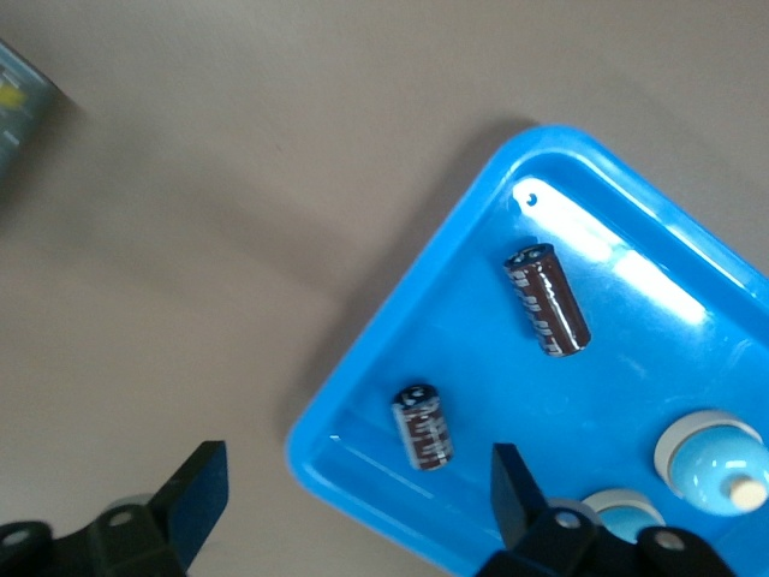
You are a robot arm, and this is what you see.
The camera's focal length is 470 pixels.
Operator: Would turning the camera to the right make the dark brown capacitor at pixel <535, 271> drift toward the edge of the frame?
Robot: No
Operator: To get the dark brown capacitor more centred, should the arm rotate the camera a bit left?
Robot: No
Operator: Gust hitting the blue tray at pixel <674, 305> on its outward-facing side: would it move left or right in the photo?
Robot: Left
